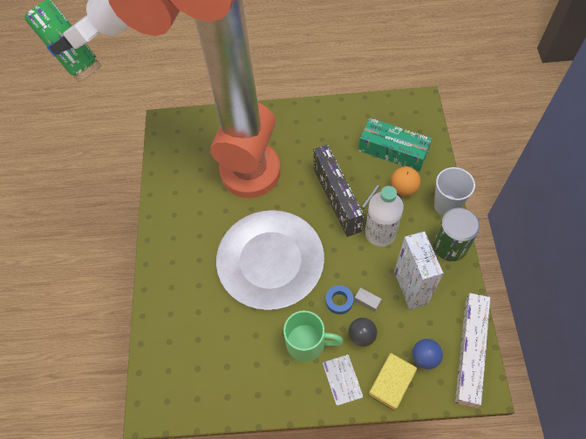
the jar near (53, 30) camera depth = 1.1 metres
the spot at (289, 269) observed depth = 1.2 metres
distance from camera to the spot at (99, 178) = 2.3 metres
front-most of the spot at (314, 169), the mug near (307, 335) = The mug near (307, 335)
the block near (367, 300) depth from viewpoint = 1.2 metres
